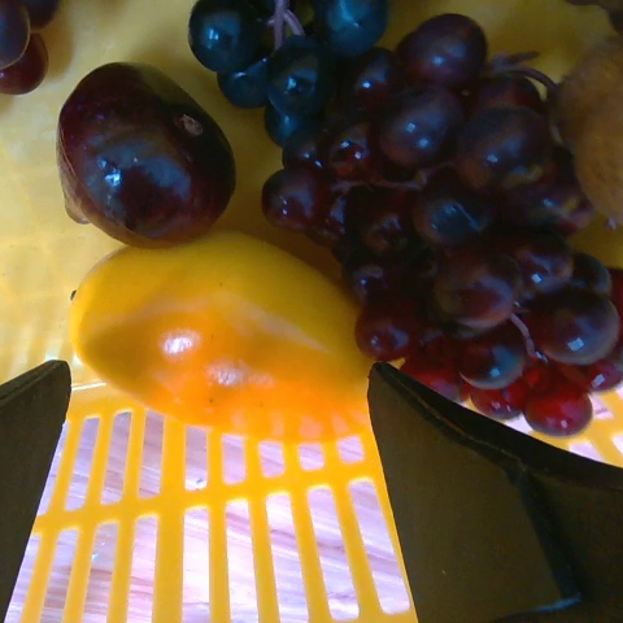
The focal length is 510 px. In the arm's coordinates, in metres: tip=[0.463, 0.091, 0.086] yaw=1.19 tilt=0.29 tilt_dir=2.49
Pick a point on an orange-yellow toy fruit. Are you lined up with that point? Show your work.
Orange-yellow toy fruit: at (218, 326)
Spot straight below the gripper: (217, 374)
Error right in the image ≈ 0.001 m
Error up in the image ≈ 0.014 m
Image right, in the arm's axes = (cos(yaw), sin(yaw)) = (cos(1.19), sin(1.19)) = (0.372, 0.928)
Image up, in the arm's axes = (-sin(yaw), cos(yaw)) = (-0.928, 0.372)
Move = error right × image right + error up × image up = 0.001 × (0.372, 0.928) + 0.014 × (-0.928, 0.372) = (-0.013, 0.006) m
Target = tip + move = (0.463, 0.091) + (-0.013, 0.006) = (0.450, 0.097) m
Distance to move = √((-0.013)² + 0.006²) = 0.014 m
Lined up (within 0.02 m)? 0.014 < 0.02, so yes
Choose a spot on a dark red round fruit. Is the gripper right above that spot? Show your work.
Dark red round fruit: at (146, 155)
Spot straight below the gripper: (217, 374)
Error right in the image ≈ -0.015 m
Error up in the image ≈ 0.062 m
Image right, in the arm's axes = (cos(yaw), sin(yaw)) = (cos(1.19), sin(1.19)) = (0.372, 0.928)
Image up, in the arm's axes = (-sin(yaw), cos(yaw)) = (-0.928, 0.372)
Move = error right × image right + error up × image up = -0.015 × (0.372, 0.928) + 0.062 × (-0.928, 0.372) = (-0.063, 0.009) m
Target = tip + move = (0.463, 0.091) + (-0.063, 0.009) = (0.400, 0.100) m
Distance to move = √((-0.063)² + 0.009²) = 0.064 m
Lined up (within 0.02 m)? 0.064 ≥ 0.02, so no
